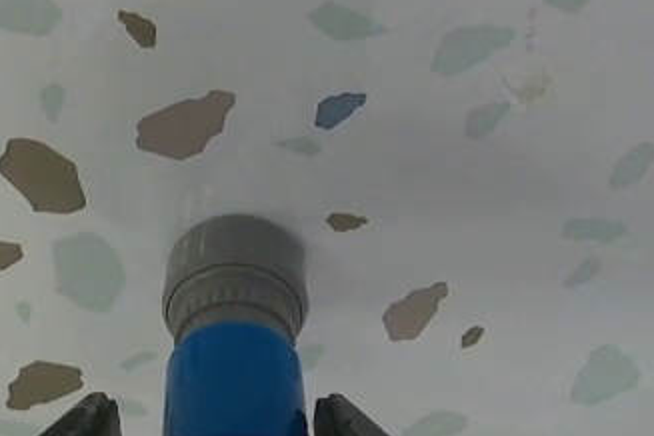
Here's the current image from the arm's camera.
[request] How far is the fingertip position from the blue-capped marker seen at (237, 397)?
[reply] 16 mm
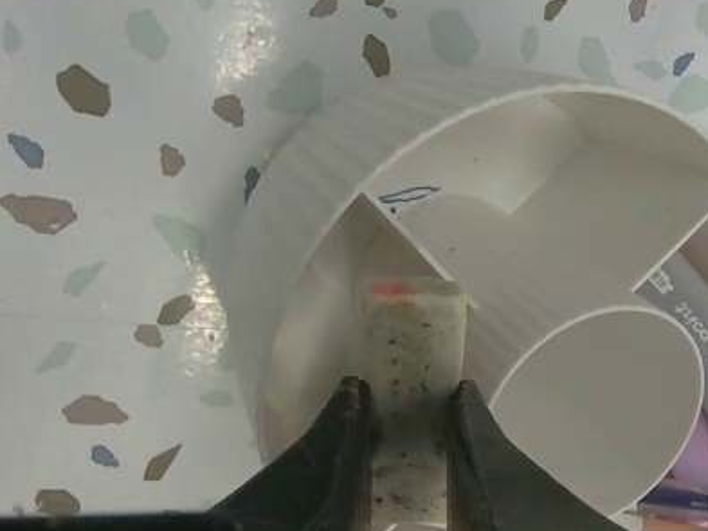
[request] How far is the fingertip position from the beige eraser block seen at (411, 344)?
[reply] 19 mm
